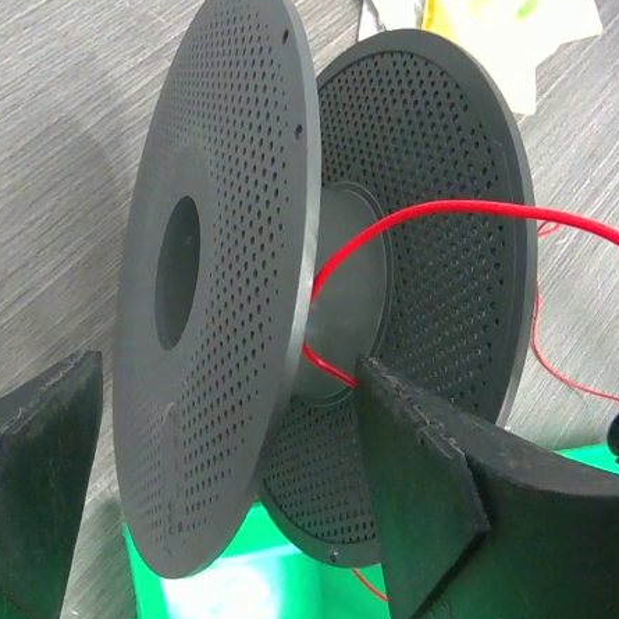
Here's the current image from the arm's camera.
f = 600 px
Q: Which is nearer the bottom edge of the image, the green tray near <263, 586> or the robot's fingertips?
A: The green tray near <263, 586> is nearer the bottom of the image than the robot's fingertips.
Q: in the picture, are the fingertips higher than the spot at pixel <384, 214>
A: No.
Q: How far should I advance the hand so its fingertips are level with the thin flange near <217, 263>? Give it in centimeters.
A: 2.8 cm forward.
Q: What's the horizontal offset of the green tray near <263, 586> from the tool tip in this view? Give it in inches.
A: I'd say 0.7 in to the right.
